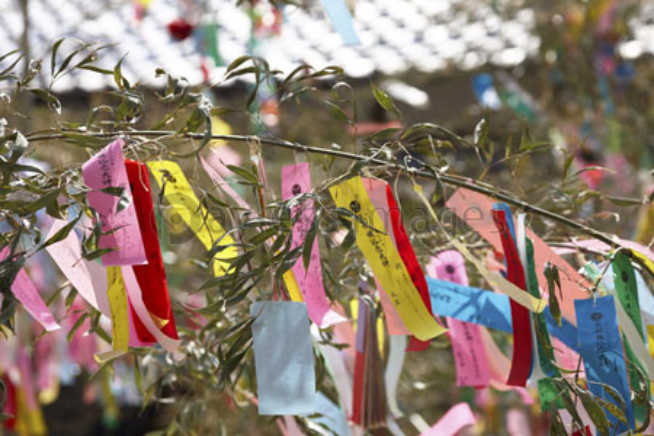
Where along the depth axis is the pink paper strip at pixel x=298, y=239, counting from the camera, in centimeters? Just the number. 195.3
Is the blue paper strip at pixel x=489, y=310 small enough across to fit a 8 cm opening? yes
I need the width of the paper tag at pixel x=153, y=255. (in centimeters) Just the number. 4.2
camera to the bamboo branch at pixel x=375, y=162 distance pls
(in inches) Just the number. 77.3
